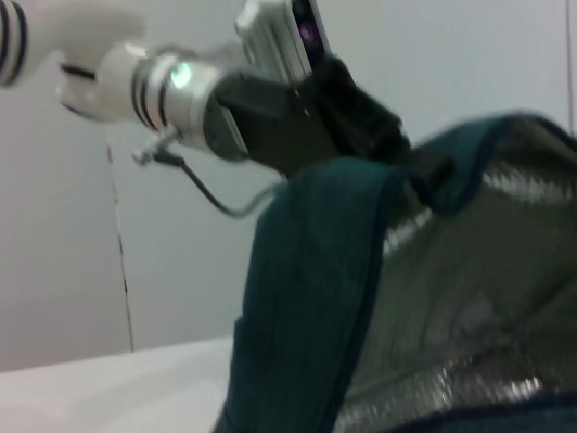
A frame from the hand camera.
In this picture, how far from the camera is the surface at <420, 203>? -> Roughly 29.3 centimetres from the viewpoint.
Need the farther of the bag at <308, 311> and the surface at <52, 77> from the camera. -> The surface at <52, 77>, by depth.
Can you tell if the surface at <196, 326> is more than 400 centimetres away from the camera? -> no
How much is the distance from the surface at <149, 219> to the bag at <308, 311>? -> Looks like 127.1 centimetres.
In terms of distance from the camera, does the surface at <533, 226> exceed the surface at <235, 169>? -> no
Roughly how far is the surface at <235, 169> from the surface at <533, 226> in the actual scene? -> Roughly 113.0 centimetres in a straight line.
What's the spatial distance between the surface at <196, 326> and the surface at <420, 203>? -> Around 130.9 centimetres.
